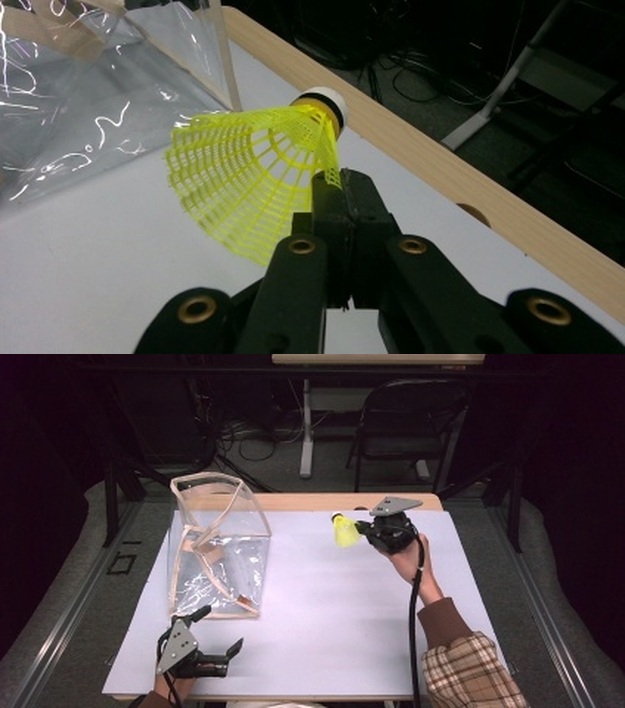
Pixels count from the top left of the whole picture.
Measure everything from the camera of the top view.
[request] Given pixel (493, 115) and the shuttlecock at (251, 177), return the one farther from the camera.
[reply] pixel (493, 115)
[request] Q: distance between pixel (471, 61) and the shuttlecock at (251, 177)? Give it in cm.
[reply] 200.2 centimetres
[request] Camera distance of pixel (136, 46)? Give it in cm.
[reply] 42.7 centimetres
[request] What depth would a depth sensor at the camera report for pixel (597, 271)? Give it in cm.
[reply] 32.0 centimetres
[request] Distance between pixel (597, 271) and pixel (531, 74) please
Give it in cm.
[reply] 128.4 centimetres
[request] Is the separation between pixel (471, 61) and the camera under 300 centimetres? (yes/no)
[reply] yes
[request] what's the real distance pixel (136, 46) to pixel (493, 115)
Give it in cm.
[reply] 158.6 centimetres
